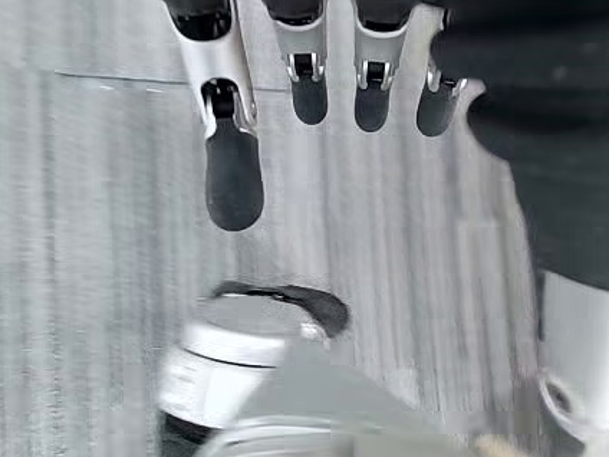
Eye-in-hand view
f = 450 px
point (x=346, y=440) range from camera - 0.205 metres
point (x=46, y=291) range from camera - 0.566 metres
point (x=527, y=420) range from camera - 0.693 metres
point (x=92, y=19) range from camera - 0.594 metres
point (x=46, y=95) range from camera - 0.580 metres
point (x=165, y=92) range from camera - 0.607 metres
